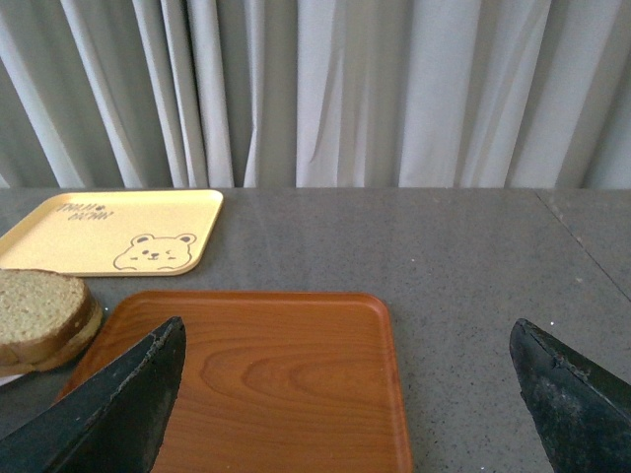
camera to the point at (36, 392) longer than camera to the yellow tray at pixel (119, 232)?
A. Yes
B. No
B. No
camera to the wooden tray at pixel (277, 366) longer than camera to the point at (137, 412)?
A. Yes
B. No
A. Yes
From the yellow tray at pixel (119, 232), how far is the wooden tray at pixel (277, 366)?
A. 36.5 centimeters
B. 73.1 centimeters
A. 36.5 centimeters
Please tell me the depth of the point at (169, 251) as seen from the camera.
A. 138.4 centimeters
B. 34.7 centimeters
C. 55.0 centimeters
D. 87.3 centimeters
C. 55.0 centimeters
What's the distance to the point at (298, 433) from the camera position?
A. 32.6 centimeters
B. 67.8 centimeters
A. 32.6 centimeters
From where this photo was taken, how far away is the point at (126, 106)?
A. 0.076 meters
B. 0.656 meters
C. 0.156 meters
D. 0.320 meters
B. 0.656 meters
